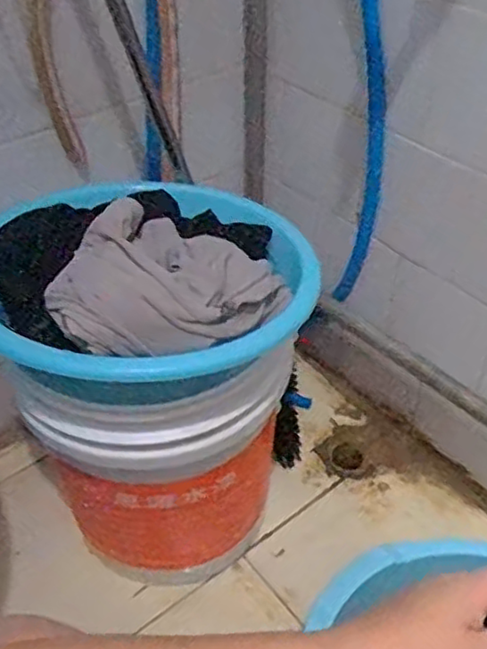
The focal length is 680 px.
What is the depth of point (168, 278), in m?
0.545
